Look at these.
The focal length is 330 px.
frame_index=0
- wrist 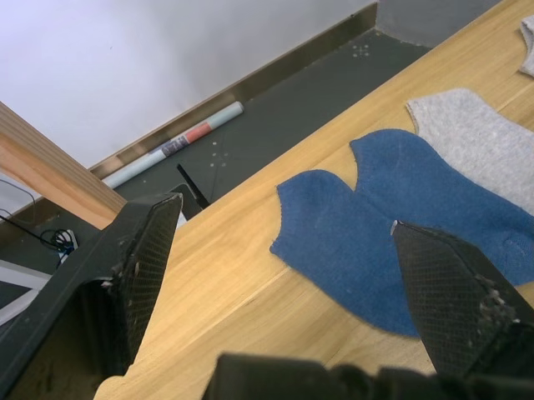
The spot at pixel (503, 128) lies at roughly 29.8 cm from the camera.
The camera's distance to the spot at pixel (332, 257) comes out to 27.9 cm.
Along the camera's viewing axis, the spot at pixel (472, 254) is 7.5 cm out.
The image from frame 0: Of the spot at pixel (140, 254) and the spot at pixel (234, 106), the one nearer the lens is the spot at pixel (140, 254).
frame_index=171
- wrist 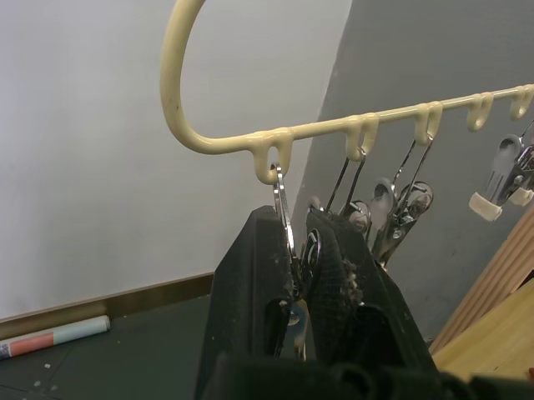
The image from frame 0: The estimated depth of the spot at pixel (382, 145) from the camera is 32.3 cm.
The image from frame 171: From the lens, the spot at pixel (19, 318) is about 81.1 cm away.
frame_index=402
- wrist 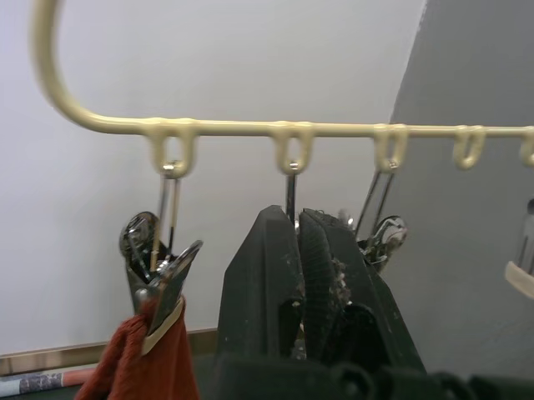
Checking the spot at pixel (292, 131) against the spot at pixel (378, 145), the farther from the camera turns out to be the spot at pixel (378, 145).
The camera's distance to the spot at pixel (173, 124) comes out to 13.4 cm.
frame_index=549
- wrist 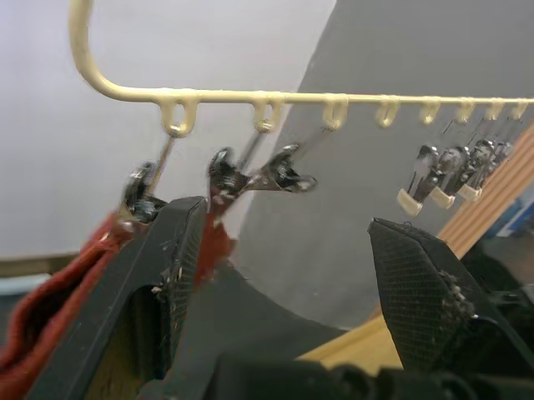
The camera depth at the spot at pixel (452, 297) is 6.6 cm.
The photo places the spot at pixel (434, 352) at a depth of 6.8 cm.
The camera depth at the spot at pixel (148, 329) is 6.5 cm.
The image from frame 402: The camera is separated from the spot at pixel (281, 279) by 6.6 cm.
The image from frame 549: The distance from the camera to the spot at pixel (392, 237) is 9.2 cm.
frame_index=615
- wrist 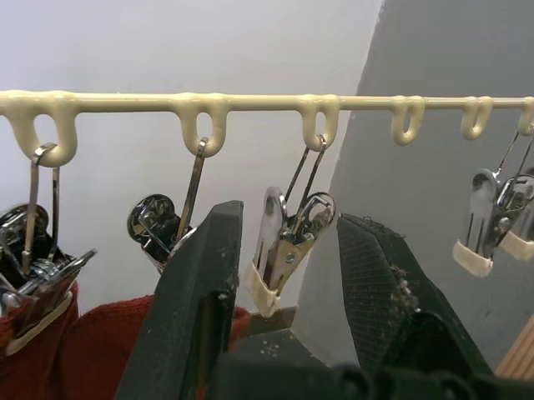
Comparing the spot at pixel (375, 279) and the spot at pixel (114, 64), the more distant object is the spot at pixel (114, 64).
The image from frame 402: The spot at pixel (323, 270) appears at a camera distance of 7.1 cm.
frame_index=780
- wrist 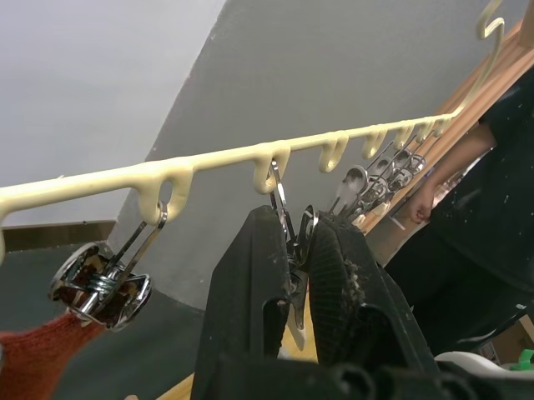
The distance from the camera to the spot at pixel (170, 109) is 100.7 cm.
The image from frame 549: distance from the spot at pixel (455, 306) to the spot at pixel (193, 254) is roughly 6.2 cm
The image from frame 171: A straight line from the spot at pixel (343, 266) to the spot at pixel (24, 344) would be 106.6 cm long.
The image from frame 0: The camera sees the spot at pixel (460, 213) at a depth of 26.8 cm.
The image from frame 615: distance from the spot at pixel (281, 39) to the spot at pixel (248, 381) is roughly 71.1 cm
